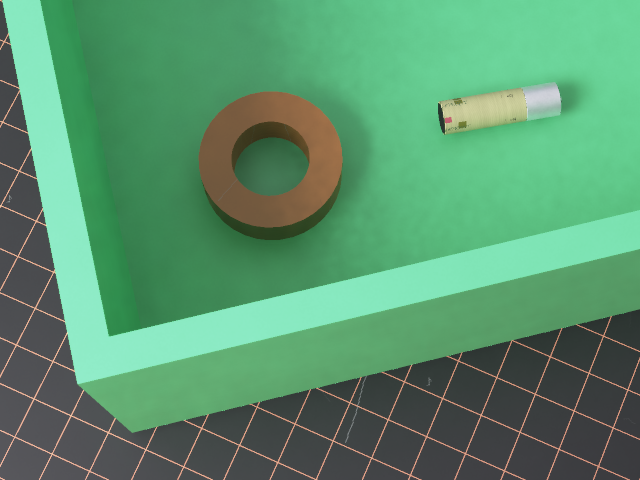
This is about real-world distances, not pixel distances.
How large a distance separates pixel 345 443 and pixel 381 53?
0.168 meters

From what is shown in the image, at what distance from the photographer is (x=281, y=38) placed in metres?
0.567

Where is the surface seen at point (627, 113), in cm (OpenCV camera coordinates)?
(13.1, -5.4, 55.7)

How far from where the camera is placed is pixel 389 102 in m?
0.559

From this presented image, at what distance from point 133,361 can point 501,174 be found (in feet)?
0.672

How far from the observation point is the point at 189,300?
53.6 cm

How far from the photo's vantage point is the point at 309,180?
0.530 metres

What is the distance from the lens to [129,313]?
49.8 centimetres

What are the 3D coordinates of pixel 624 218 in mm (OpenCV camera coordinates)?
(98, -7, 423)

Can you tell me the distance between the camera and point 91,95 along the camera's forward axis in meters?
0.558

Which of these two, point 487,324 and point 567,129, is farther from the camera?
point 567,129

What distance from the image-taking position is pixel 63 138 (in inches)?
16.96

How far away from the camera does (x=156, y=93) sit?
1.839 feet

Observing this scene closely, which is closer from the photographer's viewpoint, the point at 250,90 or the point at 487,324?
the point at 487,324

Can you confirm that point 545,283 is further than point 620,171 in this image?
No

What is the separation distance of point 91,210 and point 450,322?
0.132 meters

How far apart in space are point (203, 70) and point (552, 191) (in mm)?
158
